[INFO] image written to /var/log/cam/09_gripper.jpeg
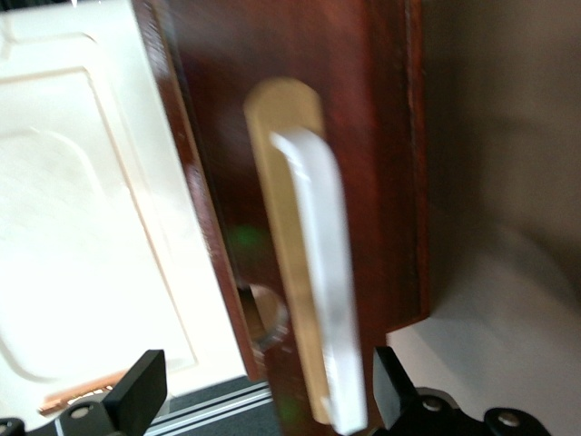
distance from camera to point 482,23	8.5 in
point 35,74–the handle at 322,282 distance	9.5 in
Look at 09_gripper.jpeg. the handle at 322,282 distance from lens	5.9 in
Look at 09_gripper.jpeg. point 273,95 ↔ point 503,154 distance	6.6 in
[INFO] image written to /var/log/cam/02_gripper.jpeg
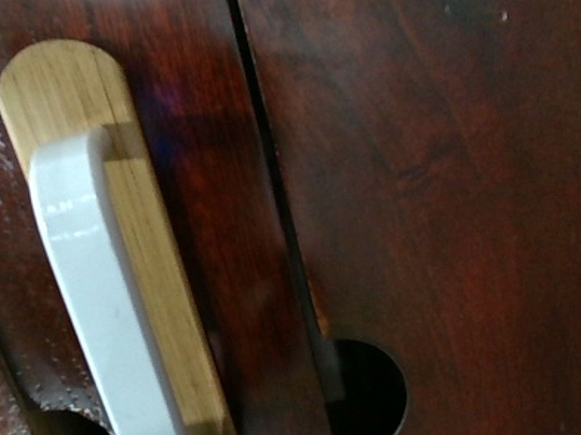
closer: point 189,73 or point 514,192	point 189,73
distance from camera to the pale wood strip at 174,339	5.6 in
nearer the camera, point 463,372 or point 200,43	point 200,43
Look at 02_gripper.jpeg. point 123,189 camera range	5.2 in
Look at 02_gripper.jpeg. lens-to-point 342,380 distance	6.3 in
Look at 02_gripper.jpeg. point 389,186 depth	5.9 in
